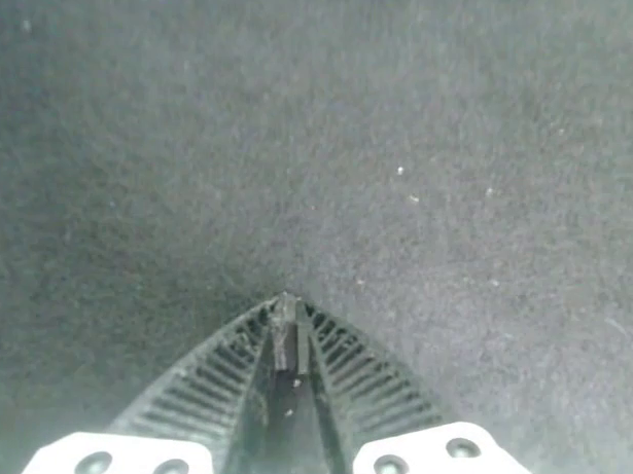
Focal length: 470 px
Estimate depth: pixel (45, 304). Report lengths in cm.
Approximately 12.8 cm.
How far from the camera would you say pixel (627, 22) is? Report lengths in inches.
The depth is 5.5 in.
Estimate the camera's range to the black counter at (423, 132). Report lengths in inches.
It's roughly 5.3 in from the lens.
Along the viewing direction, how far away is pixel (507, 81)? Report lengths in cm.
Maybe 13.7 cm.
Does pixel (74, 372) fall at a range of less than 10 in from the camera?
yep
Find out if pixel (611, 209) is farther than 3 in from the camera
yep
